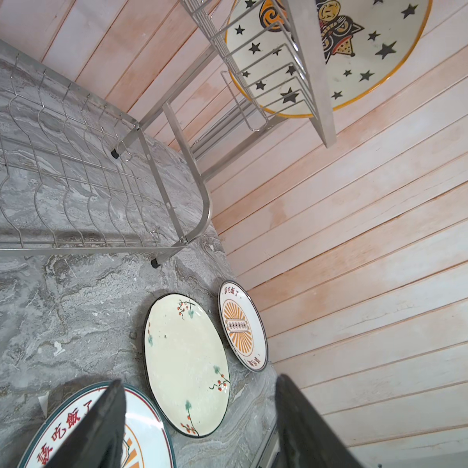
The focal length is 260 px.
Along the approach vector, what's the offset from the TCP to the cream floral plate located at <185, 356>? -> approximately 23.5 cm
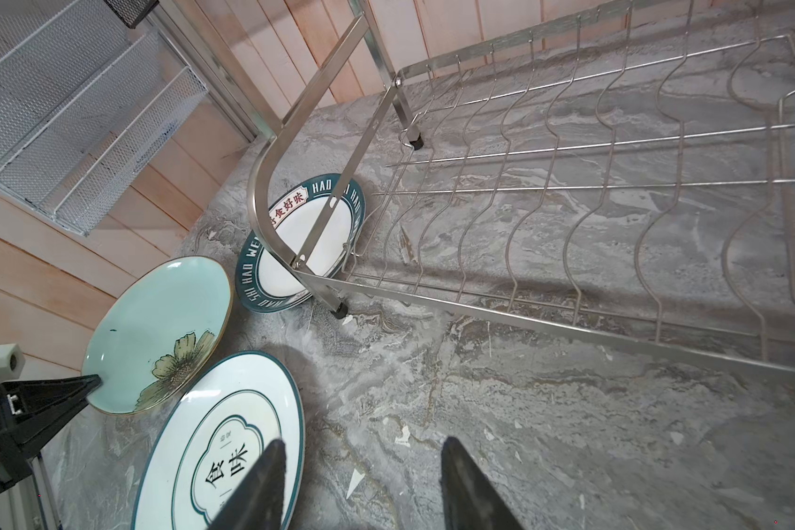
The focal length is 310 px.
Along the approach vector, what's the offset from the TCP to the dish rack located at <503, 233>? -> approximately 20.9 cm
